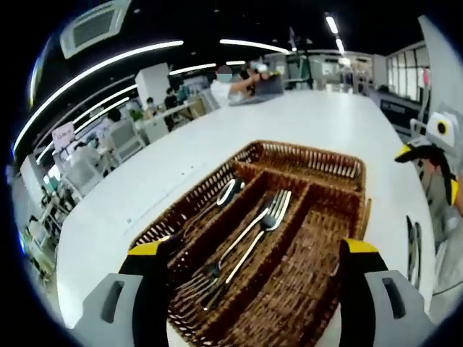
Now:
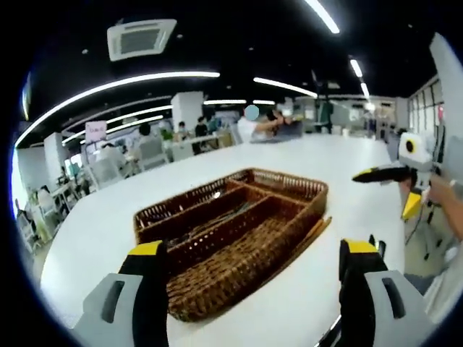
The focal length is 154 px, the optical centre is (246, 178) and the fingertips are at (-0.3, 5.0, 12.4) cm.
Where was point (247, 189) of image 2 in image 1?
[269, 174]
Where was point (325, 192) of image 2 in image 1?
[364, 171]
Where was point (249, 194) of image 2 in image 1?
[274, 179]
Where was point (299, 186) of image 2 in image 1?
[328, 162]
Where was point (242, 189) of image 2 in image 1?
[263, 176]
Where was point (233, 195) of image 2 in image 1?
[255, 188]
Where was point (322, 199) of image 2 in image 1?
[363, 180]
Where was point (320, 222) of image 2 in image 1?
[365, 209]
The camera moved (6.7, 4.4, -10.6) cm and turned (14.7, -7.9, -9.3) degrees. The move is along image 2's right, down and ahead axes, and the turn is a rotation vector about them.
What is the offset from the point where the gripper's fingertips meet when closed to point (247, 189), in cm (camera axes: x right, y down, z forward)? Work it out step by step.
In image 1: (269, 174)
Lens distortion: small
Without the rotation = (269, 174) rotated by (-14.7, 7.9, 9.3) degrees = (289, 220)
Shift in x = 289 - 247 = 42 px
Pixels from centre = 289 - 246 = 43 px
Depth = (focal length * move right - pixels from centre * move ahead) / shift = (154 * 6.7 - 43 * (-10.6)) / 42 = (1031.8 - (-455.8)) / 42 = 1487.6 / 42 = 35.4 cm
Right of the camera = (x - centre x) * depth / focal length = (247 - 246) * 35.4 / 154 = 0.2 cm
Down from the camera = (y - centre y) * depth / focal length = (189 - 178) * 35.4 / 154 = 2.5 cm
From the fingertips = (right, down, depth) - fingertips = (0.2, 2.5, 35.4) - (-0.3, 5.0, 12.4) = (0.5, -2.5, 23.0) cm
Would closing now pinch that exact spot? no
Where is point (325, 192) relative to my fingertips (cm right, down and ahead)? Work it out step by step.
In image 1: (364, 171)
Lens distortion: too large to triangulate
Depth ≈ 27.6 cm
Right of the camera ≈ 15.9 cm
Down from the camera ≈ 2.9 cm
From the fingertips = (right, down, depth) - fingertips = (15.9, 2.9, 27.6) - (-0.3, 5.0, 12.4) = (16.2, -2.1, 15.2) cm
Would closing now pinch that exact spot? no
